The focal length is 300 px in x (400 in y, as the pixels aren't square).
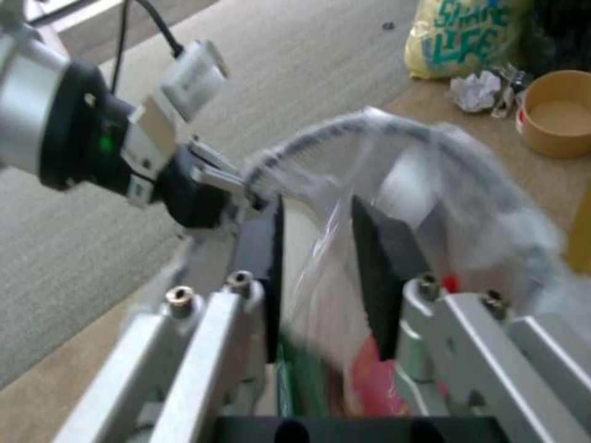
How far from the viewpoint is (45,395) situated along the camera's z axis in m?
0.56

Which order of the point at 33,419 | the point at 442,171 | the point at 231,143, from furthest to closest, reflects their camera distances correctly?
the point at 231,143, the point at 33,419, the point at 442,171

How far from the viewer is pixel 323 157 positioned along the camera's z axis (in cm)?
21.7

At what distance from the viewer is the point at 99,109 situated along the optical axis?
170mm

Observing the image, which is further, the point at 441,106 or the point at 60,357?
the point at 441,106

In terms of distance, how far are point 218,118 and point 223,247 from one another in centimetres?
101.9

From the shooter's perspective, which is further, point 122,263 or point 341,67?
point 341,67

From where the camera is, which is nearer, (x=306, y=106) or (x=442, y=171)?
(x=442, y=171)

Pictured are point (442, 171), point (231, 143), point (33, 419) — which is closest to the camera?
point (442, 171)

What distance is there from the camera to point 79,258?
0.80 meters

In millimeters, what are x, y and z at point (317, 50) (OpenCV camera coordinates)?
(91, -565, 1303)

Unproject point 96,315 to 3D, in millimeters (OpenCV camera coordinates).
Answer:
(-455, 161, 668)

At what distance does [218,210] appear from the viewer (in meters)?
0.20

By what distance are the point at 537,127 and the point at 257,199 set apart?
642mm

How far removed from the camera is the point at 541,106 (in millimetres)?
652

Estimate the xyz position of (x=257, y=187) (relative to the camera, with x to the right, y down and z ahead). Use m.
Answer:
(-0.030, -0.019, 0.224)

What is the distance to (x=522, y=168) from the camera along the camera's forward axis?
2.012 feet

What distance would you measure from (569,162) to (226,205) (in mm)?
709

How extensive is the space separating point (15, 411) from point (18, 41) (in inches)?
25.47

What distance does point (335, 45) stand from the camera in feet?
4.19

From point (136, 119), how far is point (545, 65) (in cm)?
86.7

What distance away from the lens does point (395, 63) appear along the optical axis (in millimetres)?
1045

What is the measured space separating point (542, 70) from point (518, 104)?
0.223 ft
